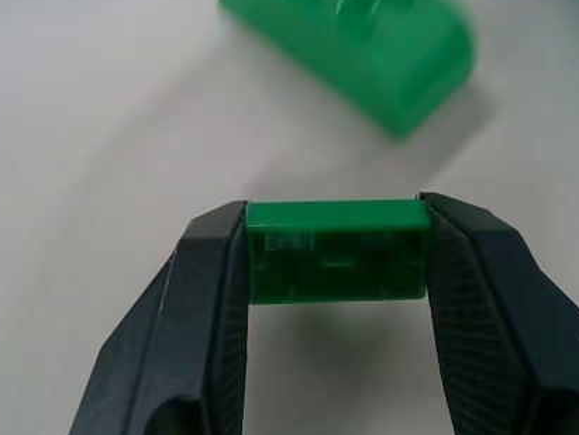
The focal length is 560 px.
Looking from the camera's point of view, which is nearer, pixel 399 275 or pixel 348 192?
pixel 399 275

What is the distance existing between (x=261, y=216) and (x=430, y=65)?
5.8cm

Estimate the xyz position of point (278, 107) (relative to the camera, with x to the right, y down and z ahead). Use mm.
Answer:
(-3, -27, 134)

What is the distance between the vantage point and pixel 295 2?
124mm

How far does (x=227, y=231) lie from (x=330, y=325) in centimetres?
3.3

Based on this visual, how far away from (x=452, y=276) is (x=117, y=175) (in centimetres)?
7.8

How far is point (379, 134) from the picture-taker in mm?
130

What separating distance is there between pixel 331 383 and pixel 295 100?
6.8 cm

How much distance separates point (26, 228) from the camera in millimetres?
118

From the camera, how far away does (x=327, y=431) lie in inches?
3.64

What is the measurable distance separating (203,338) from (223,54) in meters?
0.095

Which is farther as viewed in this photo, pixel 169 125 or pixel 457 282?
pixel 169 125

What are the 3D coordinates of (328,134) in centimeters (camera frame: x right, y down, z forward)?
(0.9, -2.0, 13.0)

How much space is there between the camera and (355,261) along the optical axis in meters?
0.092

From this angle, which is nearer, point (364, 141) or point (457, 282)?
point (457, 282)

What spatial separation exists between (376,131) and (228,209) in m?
0.052

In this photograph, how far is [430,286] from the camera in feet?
0.302

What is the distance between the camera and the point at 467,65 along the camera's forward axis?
131 millimetres

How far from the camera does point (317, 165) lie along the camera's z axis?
0.416 ft

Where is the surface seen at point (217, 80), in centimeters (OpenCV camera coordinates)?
(-1.8, -3.4, 13.7)

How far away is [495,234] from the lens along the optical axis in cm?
7.5
